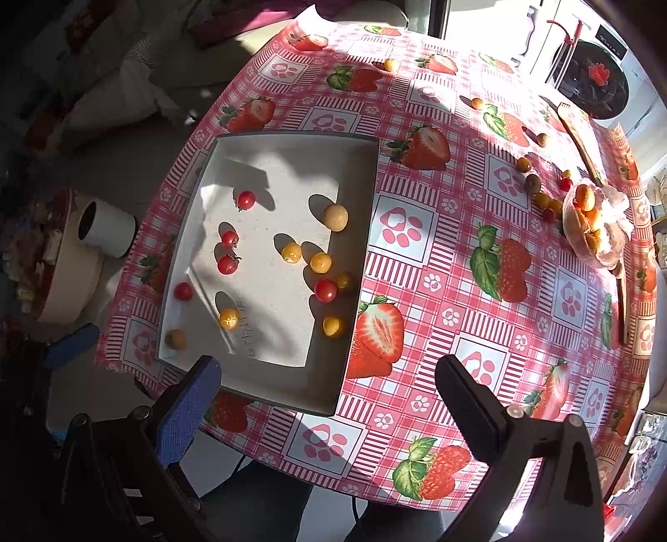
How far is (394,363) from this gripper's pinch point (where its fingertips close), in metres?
0.142

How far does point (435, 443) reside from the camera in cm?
22.4

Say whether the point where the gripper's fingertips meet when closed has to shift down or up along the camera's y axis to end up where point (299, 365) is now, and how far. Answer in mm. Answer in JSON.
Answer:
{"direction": "down", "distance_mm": 46}

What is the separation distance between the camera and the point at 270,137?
27.7cm

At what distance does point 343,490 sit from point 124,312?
1.134 ft

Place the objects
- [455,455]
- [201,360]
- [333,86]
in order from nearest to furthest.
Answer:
[201,360] → [455,455] → [333,86]

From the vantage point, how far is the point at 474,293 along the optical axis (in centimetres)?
24.6

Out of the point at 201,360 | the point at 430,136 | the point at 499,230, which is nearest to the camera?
the point at 201,360

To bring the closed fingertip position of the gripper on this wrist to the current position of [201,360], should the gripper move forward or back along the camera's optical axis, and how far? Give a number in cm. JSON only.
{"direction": "back", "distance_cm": 3.0}

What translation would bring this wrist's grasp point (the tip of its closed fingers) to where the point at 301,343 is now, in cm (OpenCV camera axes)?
(-2.8, 2.3, 12.8)

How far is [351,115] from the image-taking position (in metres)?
0.304

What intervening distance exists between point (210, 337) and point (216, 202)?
0.169m

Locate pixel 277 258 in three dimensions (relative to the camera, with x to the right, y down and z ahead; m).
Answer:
(-0.054, -0.028, 0.274)

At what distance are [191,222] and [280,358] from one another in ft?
0.635

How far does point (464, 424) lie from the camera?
3.04 inches

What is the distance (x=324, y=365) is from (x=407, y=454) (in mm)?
139

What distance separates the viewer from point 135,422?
0.060 metres

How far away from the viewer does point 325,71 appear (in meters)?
0.330

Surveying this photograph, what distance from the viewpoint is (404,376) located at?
243 mm

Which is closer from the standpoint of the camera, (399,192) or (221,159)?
(399,192)

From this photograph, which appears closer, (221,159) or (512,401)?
(512,401)

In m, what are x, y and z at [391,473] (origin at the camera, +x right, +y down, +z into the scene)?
(0.071, 0.209, 0.222)

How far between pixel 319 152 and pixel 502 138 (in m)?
0.277

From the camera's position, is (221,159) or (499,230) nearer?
(499,230)

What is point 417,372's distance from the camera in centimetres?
24.2

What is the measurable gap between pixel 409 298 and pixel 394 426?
137 mm

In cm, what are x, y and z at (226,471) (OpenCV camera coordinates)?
(-40.2, 74.5, 77.0)
